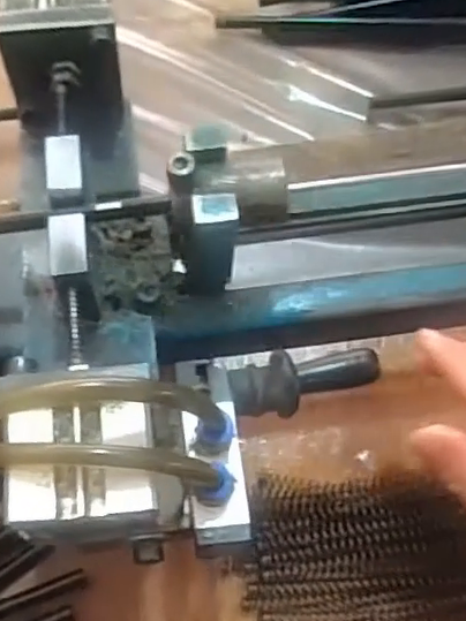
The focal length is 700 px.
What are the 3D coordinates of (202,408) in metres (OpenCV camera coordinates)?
(-0.011, 0.036, 0.253)

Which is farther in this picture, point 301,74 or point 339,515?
point 301,74

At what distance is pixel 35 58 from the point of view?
0.334 meters

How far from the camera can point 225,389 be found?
289mm

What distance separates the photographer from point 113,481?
0.233m

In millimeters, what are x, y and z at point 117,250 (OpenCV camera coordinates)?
(-58, -30, 351)

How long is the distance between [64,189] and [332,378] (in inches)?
5.58

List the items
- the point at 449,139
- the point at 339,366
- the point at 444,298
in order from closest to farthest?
the point at 339,366 < the point at 444,298 < the point at 449,139

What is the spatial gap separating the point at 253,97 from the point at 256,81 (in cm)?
1.6

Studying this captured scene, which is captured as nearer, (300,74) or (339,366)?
(339,366)

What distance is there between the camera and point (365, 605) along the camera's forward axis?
365 millimetres

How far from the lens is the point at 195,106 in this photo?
48.8 cm

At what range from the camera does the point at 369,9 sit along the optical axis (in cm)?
52.8

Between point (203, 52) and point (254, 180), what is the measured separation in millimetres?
253

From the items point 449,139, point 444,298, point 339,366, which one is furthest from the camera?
point 449,139

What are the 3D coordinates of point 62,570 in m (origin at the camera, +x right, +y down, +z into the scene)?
(-0.090, 0.138, 0.357)

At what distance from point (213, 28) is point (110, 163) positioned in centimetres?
21.5

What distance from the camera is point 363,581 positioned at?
14.55 inches

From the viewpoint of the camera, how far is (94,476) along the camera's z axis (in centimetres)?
23.4

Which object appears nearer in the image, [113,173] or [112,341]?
[112,341]

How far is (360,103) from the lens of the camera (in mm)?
502

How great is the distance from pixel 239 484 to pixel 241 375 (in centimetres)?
4.9

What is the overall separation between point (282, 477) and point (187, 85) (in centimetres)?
27.7
